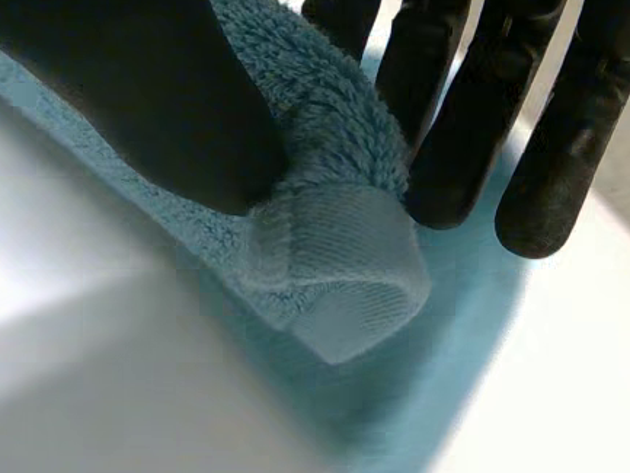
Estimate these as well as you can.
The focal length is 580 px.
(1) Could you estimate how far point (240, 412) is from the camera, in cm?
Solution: 18.3 cm.
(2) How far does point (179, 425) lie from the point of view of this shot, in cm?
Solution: 17.2 cm.
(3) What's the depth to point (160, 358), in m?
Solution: 0.179 m.
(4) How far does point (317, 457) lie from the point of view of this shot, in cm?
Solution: 18.9 cm.
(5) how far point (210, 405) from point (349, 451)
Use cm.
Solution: 5.1 cm.
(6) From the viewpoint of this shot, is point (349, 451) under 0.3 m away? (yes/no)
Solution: Yes.
